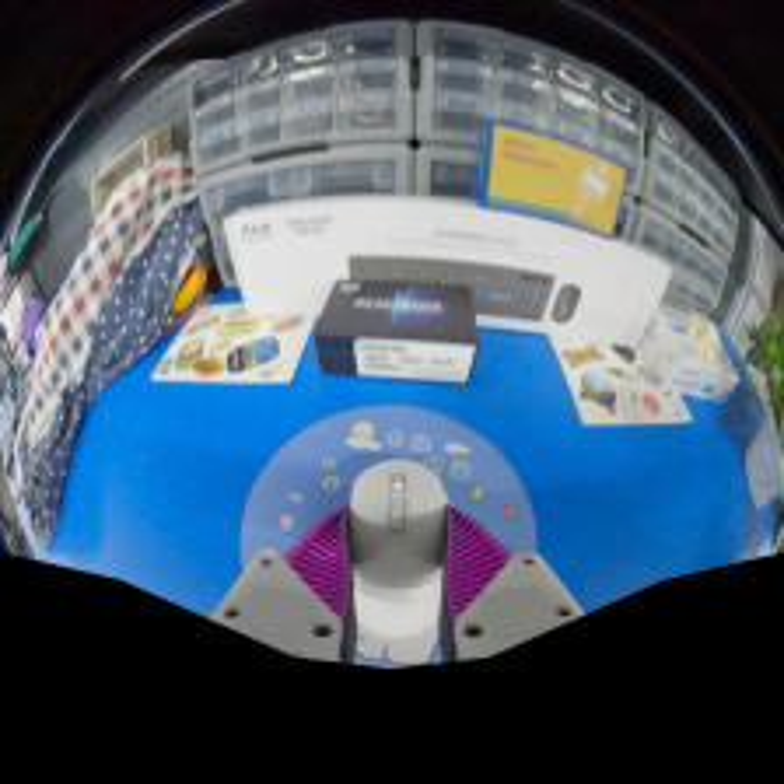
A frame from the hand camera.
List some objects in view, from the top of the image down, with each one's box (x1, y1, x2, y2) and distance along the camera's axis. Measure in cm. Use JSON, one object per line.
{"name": "yellow blue box", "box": [476, 122, 626, 234], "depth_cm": 19.8}
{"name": "clear plastic drawer cabinet", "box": [200, 144, 413, 287], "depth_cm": 27.0}
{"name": "white keyboard box", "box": [224, 196, 672, 346], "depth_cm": 28.2}
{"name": "black RealSense box", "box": [315, 280, 480, 382], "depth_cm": 25.9}
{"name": "sticker sheet", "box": [154, 304, 315, 385], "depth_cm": 32.9}
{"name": "sticker sheet", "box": [550, 336, 693, 427], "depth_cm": 28.3}

